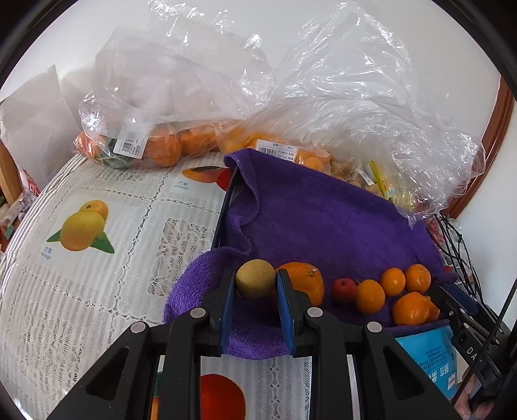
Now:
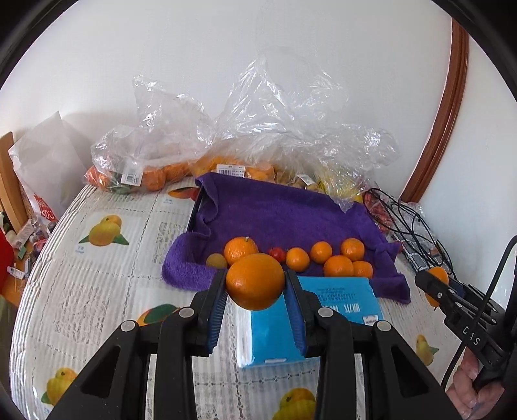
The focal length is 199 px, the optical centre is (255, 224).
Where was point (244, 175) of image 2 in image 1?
[294, 159]
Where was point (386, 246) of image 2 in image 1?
[446, 275]
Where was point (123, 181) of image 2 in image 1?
[117, 150]
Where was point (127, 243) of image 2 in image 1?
[111, 250]
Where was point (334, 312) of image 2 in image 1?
on the gripper
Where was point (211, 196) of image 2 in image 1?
[249, 184]
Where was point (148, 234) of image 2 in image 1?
[145, 238]
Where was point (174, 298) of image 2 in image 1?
hidden
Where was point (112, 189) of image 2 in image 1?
[104, 161]
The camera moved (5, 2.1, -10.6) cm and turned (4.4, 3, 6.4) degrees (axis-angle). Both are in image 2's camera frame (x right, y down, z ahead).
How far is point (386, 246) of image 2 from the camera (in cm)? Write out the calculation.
Same point in image 1: (446, 275)
Lens distortion: too large to triangulate
Depth by eye ≈ 29.8 cm
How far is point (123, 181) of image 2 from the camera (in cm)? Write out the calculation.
Same point in image 1: (117, 150)
Lens distortion: too large to triangulate
Depth by eye ≈ 27.1 cm
